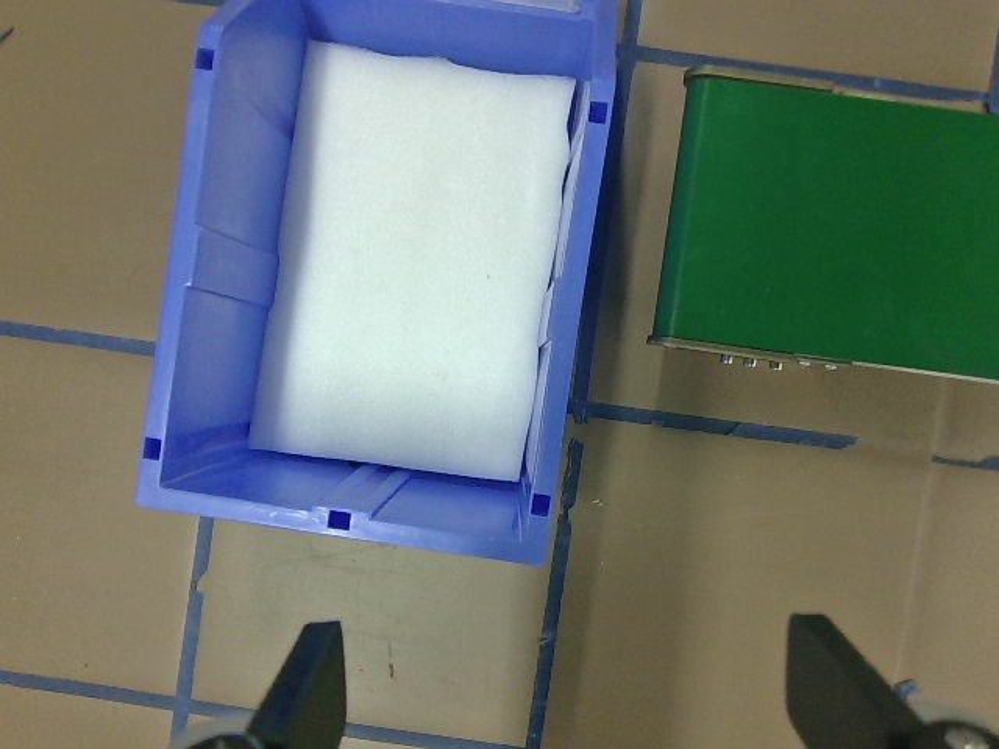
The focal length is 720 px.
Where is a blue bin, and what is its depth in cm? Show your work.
Location: (199, 468)
Endpoints: (174, 226), (582, 283)
Apparent size = sqrt((582 - 174)^2 + (283 - 226)^2) = 412 px
Actual size ≈ 19.9 cm
Distance from the camera = focal length * actual size / apparent size = 720 * 19.9 / 412 = 34.8 cm
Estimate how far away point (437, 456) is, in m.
0.450
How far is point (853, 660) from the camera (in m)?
0.121
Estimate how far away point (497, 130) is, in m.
0.449
